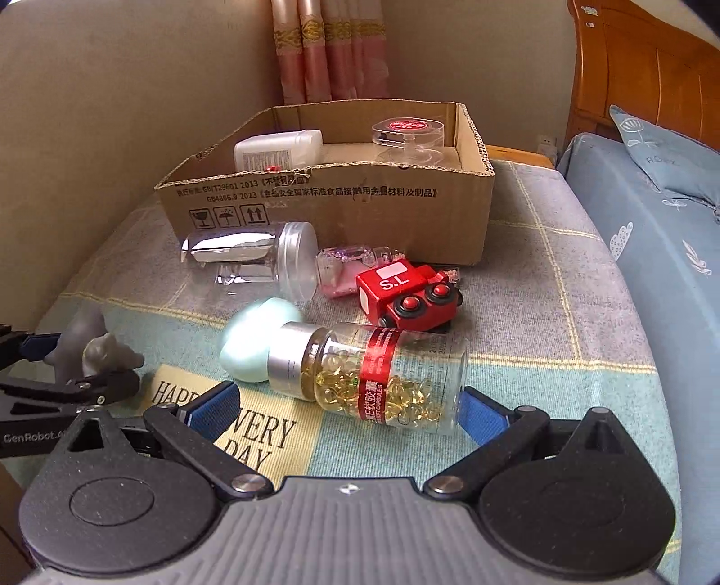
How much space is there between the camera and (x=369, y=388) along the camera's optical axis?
14.3 centimetres

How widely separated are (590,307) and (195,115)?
0.61 metres

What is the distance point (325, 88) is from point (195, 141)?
336 mm

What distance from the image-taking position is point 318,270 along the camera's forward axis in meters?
0.22

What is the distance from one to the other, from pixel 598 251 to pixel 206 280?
356 millimetres

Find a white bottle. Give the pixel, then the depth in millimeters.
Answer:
[279, 151], 302 millimeters

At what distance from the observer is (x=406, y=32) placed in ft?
3.10

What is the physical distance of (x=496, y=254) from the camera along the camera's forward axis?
0.26 meters

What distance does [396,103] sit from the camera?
1.186 feet

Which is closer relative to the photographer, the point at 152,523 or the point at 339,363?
the point at 152,523

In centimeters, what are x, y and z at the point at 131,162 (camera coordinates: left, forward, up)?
(30.6, 36.5, 20.6)

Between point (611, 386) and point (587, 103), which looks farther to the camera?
point (587, 103)

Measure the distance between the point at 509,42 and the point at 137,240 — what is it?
4.473 feet

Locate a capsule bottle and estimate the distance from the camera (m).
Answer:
(378, 374), 0.143 m

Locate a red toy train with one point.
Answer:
[405, 293]

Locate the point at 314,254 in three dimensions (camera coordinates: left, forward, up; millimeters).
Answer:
(23, 220, 36)

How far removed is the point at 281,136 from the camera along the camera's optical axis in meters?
0.31

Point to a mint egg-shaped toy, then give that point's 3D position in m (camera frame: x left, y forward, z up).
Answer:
[252, 342], at (0.054, 0.182, -0.019)

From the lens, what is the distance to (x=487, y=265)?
0.25m

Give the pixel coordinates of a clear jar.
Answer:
(252,257)

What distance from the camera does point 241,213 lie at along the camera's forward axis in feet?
0.77

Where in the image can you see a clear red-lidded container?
[407, 135]

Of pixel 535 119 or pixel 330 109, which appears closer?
pixel 330 109
